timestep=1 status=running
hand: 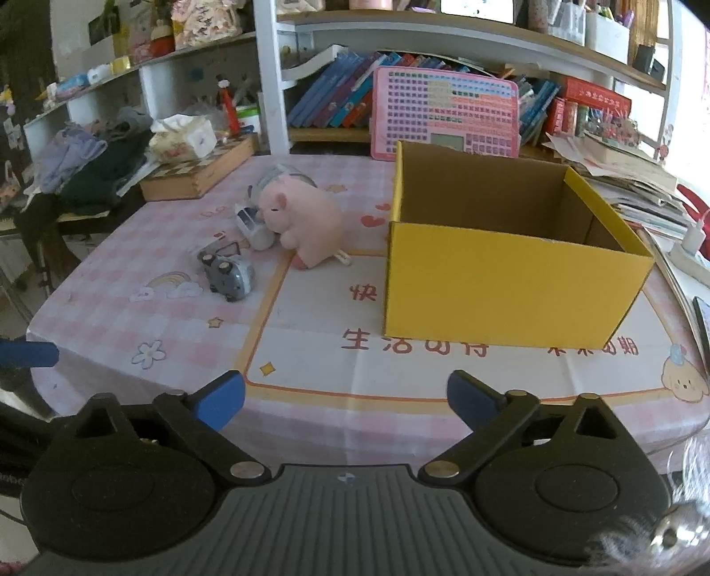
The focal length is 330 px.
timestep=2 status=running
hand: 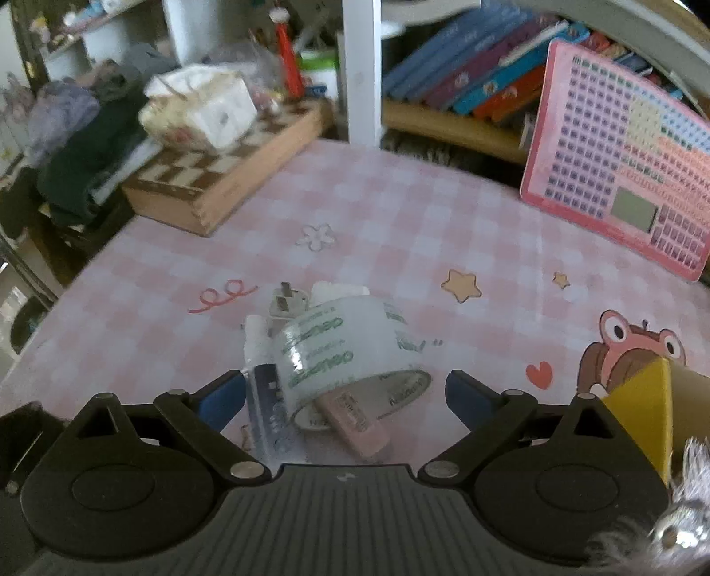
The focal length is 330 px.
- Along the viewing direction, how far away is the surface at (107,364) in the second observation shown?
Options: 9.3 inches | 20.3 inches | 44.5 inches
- 9.3 inches
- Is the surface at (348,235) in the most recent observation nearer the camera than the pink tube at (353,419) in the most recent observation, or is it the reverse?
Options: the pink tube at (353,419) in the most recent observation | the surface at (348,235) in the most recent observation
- the pink tube at (353,419) in the most recent observation
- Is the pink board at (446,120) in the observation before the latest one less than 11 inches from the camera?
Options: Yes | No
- No
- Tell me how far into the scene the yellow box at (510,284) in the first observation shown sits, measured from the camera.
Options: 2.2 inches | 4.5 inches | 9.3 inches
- 9.3 inches
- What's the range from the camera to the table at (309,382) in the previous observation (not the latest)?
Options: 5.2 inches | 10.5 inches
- 10.5 inches
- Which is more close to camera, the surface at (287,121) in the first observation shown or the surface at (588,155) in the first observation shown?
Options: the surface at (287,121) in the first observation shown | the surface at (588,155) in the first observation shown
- the surface at (588,155) in the first observation shown
